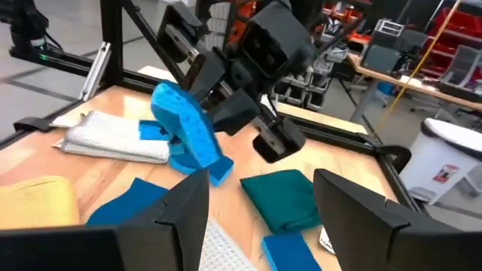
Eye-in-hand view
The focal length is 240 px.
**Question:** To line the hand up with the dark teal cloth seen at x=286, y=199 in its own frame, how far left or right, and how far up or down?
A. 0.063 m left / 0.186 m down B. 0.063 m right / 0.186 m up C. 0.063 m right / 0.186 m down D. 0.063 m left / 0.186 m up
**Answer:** C

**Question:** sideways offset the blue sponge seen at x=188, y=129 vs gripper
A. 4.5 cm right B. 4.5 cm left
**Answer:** B

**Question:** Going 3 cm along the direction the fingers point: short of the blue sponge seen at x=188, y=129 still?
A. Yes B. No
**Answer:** A

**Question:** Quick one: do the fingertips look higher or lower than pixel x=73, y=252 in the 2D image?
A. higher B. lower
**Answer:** A

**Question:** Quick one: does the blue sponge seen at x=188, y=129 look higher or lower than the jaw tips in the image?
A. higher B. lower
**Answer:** A

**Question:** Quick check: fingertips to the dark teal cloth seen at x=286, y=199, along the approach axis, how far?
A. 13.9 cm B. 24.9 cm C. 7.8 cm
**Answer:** B

